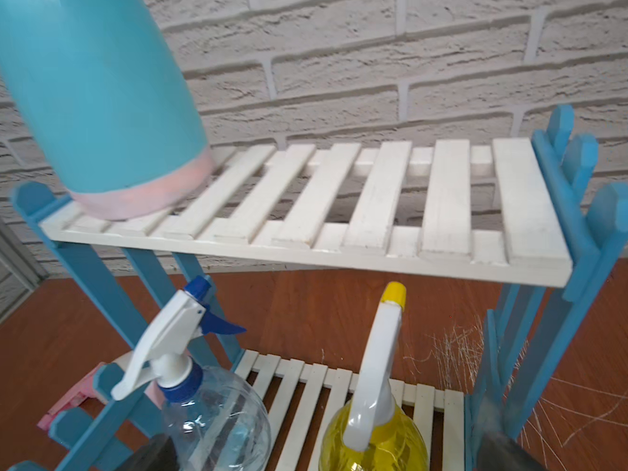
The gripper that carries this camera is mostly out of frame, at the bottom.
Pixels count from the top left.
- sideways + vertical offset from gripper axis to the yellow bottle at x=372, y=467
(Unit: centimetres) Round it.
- right by 3 cm, down by 13 cm
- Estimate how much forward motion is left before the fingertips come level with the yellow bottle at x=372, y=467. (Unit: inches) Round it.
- 3 in
